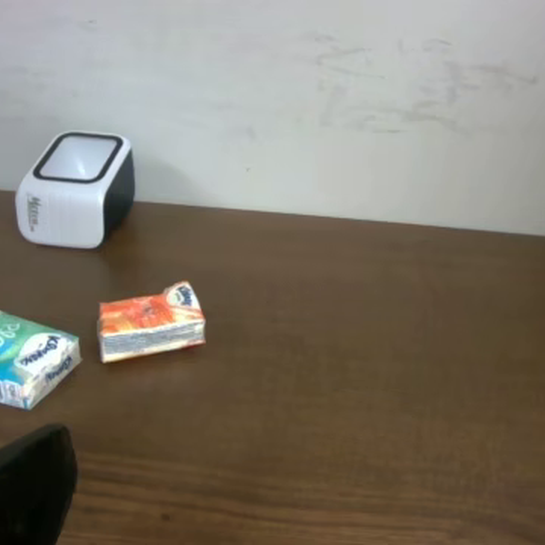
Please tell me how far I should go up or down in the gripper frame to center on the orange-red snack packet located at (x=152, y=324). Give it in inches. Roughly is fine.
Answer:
4 inches down
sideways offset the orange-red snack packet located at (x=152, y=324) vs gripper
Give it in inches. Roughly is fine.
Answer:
5 inches to the left
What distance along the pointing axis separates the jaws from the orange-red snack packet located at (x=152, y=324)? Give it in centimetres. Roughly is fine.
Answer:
24 centimetres
